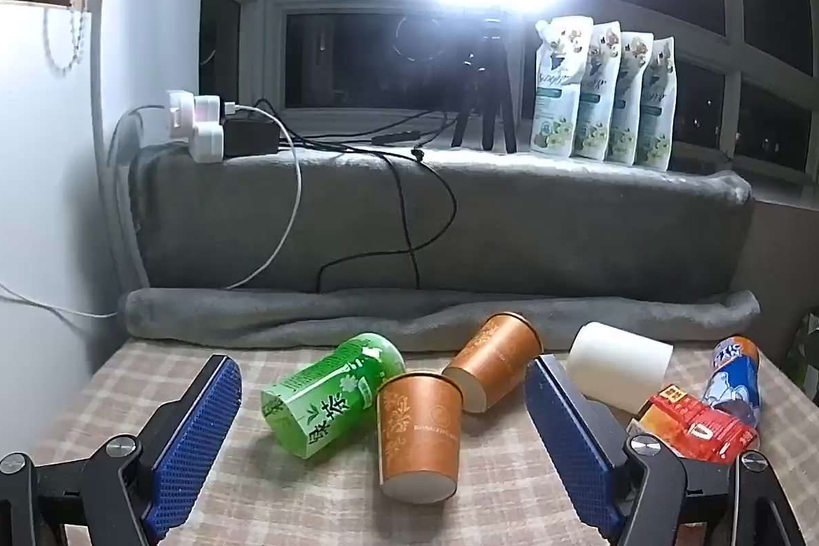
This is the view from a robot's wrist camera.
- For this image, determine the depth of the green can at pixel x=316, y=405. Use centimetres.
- About 29.5 centimetres from the camera.
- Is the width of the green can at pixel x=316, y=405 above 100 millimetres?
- no
